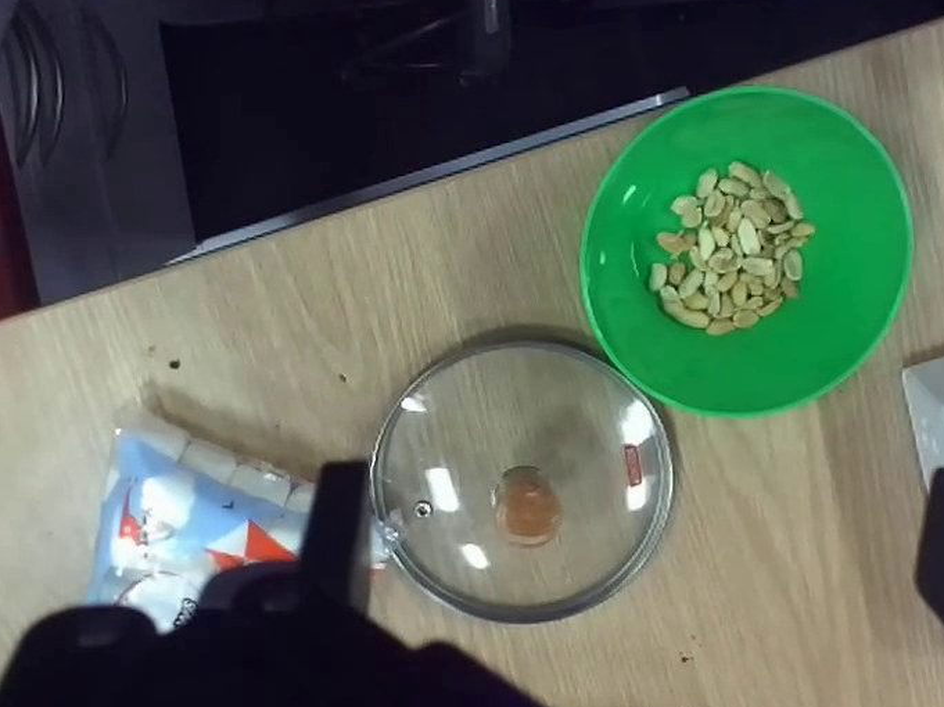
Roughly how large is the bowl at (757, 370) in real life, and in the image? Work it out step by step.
Actual size: about 15.4 cm
Opposite edges: (581, 252), (911, 252)
Size in pixels = 911 - 581 = 330 px
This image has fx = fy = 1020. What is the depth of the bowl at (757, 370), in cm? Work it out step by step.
Depth = focal length * actual size / size in pixels = 1020 * 15.4 / 330 = 47.6 cm
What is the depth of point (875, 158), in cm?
47.4
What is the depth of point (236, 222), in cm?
131.8
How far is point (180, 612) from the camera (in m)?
0.538
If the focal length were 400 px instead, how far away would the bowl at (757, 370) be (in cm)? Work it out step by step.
Depth = focal length * actual size / size in pixels = 400 * 15.4 / 330 = 18.7 cm
